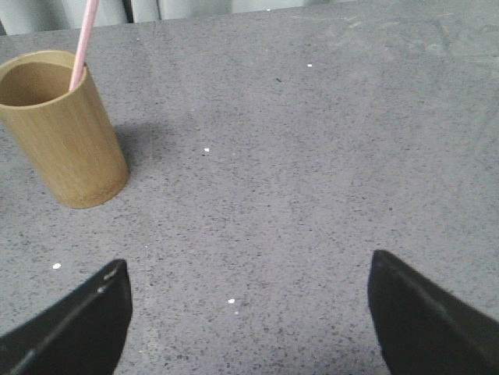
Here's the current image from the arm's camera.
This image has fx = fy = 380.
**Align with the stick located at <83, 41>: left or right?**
left

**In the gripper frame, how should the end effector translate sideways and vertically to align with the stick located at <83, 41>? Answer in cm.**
left 13.4, then up 6.5

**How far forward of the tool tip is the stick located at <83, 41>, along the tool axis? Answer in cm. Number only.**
22.5

